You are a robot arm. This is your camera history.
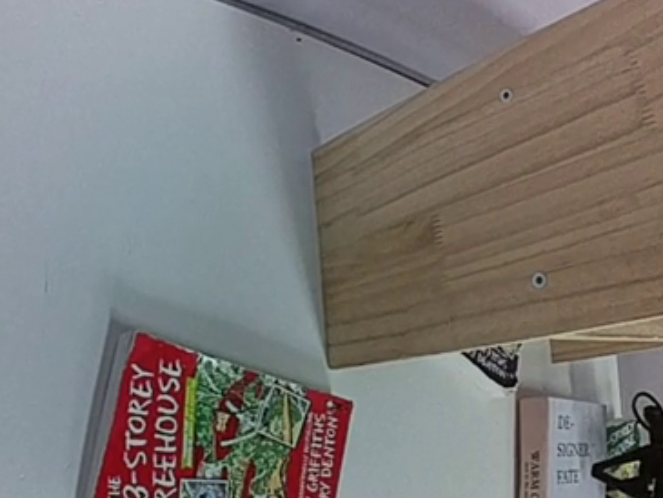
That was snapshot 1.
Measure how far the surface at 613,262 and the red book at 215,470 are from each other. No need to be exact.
292 millimeters

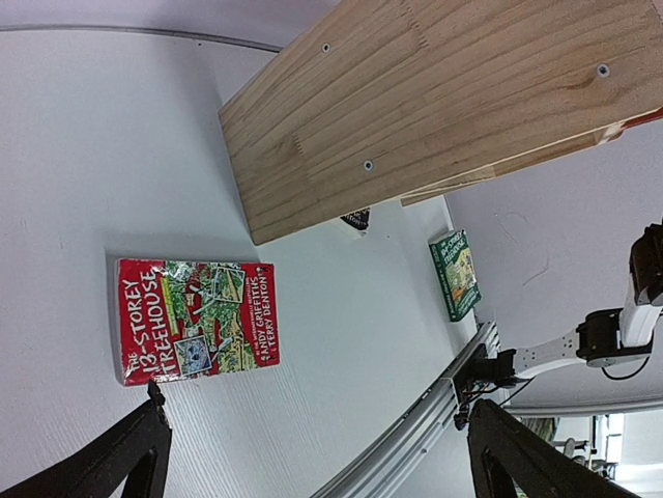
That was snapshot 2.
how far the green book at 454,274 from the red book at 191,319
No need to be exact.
630 millimeters

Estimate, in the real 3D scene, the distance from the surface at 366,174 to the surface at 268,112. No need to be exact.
154 millimeters

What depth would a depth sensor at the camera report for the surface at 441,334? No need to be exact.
743 millimeters

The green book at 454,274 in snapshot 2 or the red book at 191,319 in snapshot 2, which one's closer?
The red book

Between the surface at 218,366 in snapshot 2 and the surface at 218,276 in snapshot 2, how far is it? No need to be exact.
103 millimeters

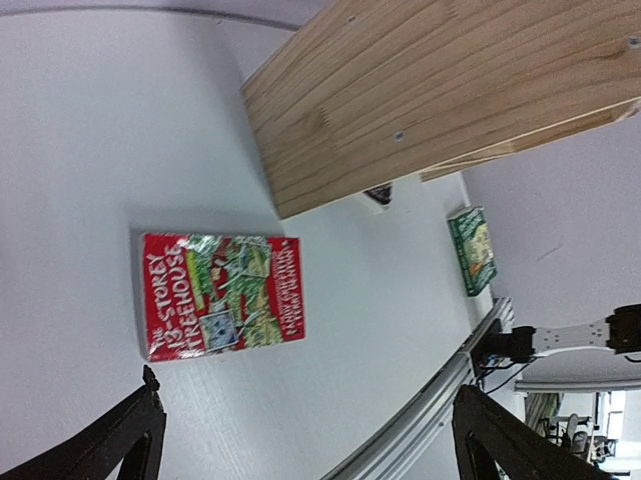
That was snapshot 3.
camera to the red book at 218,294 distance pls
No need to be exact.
357 millimeters

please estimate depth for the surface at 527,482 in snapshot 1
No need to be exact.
648 millimeters

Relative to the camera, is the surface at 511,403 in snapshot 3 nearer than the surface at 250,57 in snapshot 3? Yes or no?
No

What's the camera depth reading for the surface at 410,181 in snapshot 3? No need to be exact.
667 millimeters

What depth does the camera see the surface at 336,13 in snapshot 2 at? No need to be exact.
296 millimeters

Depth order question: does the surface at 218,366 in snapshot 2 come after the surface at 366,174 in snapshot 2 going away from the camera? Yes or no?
Yes

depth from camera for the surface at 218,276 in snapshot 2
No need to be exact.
392 millimeters

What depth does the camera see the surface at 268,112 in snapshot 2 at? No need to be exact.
391 millimeters

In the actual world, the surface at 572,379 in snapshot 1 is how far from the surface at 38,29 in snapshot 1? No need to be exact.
754 millimeters

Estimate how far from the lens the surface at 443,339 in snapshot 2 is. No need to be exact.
746 millimeters

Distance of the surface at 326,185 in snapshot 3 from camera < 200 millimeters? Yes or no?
No

